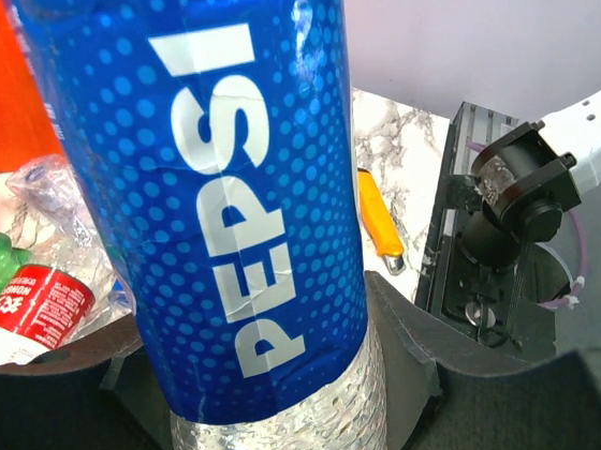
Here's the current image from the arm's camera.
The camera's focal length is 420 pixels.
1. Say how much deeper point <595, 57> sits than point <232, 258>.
roughly 50.7 centimetres
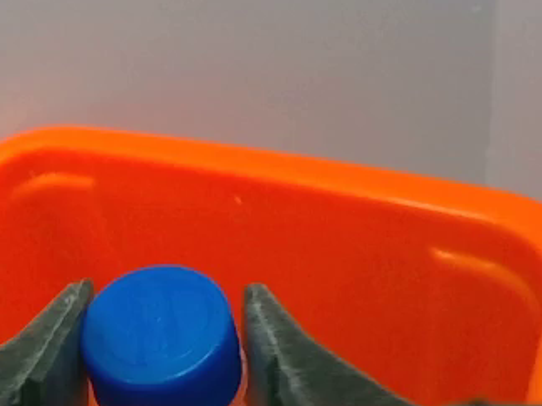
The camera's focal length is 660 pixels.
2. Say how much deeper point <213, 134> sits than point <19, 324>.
roughly 6.3 centimetres
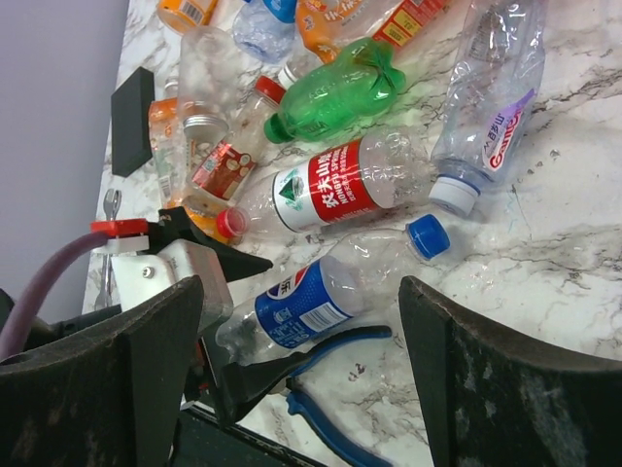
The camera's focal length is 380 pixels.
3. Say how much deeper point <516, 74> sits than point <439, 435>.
roughly 17.2 centimetres
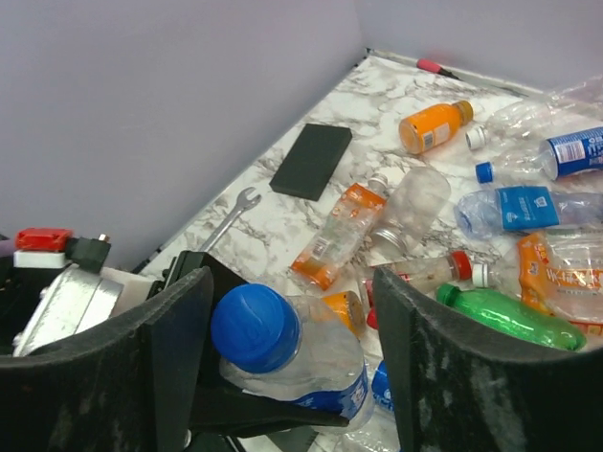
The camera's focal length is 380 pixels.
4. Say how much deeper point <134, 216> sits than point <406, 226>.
roughly 13.8 centimetres
